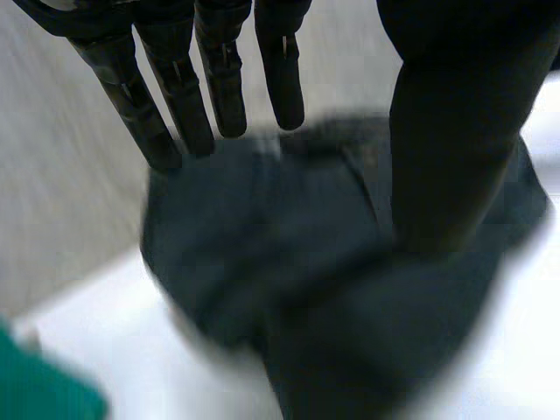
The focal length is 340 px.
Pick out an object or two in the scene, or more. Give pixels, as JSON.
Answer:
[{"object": "dark cloth", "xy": [262, 254]}]

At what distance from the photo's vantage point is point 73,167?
0.600m

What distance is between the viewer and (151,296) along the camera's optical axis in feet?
1.503

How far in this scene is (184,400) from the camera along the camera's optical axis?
0.877 feet

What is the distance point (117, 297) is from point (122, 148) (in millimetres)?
291

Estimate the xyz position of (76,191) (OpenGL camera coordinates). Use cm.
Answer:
(-36.3, 3.9, -60.6)

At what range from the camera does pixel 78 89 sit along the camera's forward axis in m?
0.595

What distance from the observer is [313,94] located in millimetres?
894

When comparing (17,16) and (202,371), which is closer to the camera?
(202,371)

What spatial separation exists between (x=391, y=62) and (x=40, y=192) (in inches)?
38.96

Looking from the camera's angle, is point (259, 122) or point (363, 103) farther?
point (363, 103)

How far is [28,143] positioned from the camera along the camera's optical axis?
0.561 meters

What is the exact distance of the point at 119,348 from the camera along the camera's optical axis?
0.369 metres

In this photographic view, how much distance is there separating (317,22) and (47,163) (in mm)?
707

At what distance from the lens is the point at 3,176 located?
1.791ft

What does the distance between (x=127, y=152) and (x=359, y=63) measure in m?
0.687

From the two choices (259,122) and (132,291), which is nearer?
(132,291)

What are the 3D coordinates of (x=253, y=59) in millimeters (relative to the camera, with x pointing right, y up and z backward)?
(-63, 353, -785)
